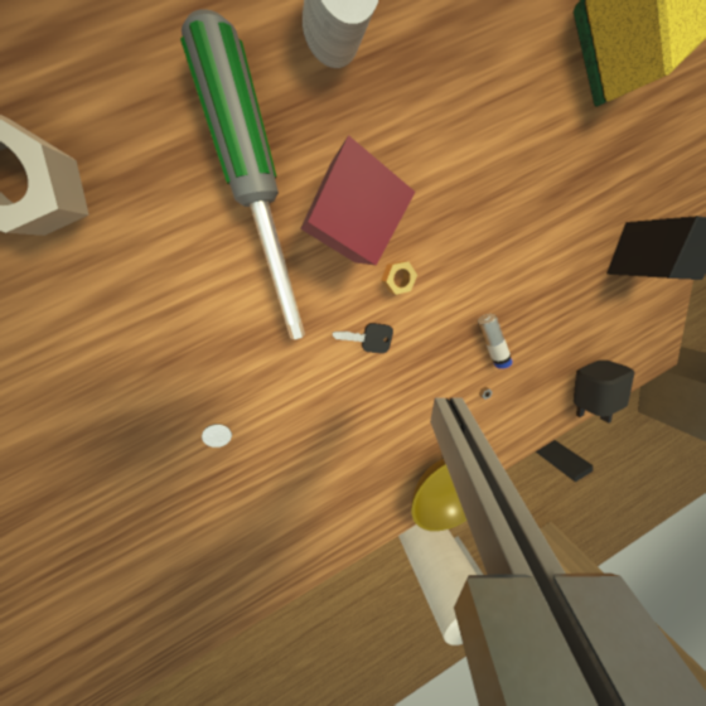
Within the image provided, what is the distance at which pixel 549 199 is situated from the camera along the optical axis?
0.630 feet

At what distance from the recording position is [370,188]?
0.395 ft

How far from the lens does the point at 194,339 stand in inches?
6.23

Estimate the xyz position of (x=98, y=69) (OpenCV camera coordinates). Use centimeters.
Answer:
(-10.9, -12.1, 11.1)

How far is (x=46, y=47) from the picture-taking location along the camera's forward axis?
0.105 m

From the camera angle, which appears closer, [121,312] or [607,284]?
[121,312]

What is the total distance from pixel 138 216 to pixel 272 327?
8.6 cm

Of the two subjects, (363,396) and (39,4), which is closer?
(39,4)

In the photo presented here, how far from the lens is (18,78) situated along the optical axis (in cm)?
10.6

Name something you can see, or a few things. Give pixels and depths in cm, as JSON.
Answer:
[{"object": "cube", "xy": [357, 204], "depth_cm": 12.1}, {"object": "screwdriver", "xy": [238, 135], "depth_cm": 11.3}, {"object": "battery", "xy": [494, 341], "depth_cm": 20.8}, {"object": "bowl", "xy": [436, 501], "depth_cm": 27.3}, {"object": "key", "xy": [371, 337], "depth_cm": 18.7}, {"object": "coin", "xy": [217, 435], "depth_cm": 18.2}]

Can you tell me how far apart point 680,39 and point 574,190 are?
2.87 inches

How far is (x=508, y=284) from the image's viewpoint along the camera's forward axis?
0.683 feet

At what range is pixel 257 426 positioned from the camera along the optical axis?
19.1 cm

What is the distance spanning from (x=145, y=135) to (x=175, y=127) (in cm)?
1.4

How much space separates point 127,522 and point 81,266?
17.8cm

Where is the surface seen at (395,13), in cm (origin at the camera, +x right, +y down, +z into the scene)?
(2.1, -17.2, 13.1)

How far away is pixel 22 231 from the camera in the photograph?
111mm

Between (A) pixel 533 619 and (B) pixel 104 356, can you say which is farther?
(B) pixel 104 356
